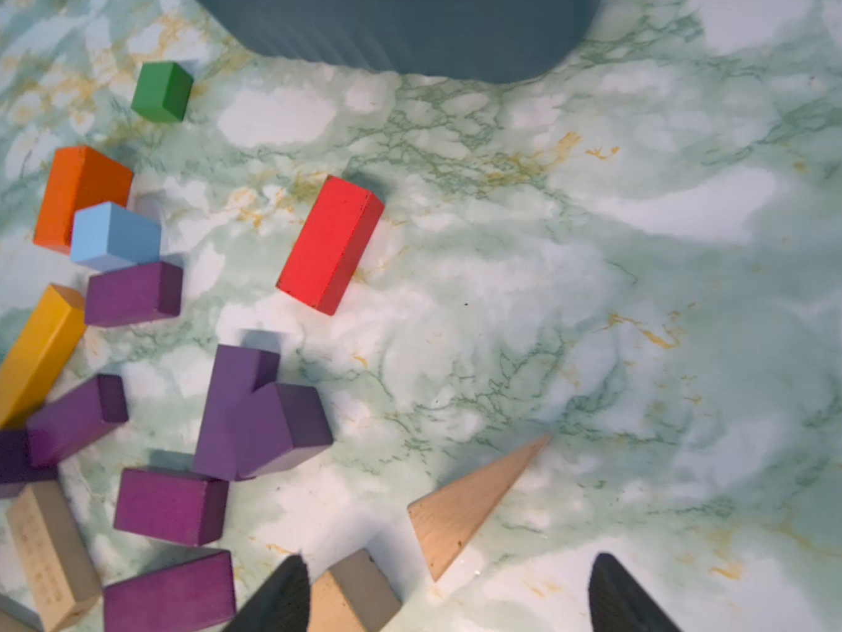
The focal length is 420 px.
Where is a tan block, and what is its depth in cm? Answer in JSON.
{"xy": [53, 554], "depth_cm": 22.3}
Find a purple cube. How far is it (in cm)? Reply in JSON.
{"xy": [139, 293], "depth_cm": 23.4}
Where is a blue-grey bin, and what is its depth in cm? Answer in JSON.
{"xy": [495, 30], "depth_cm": 16.5}
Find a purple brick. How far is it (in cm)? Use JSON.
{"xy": [177, 601], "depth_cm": 19.7}
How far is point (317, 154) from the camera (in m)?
0.23
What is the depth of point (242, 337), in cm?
22.6
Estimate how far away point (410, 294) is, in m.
0.20
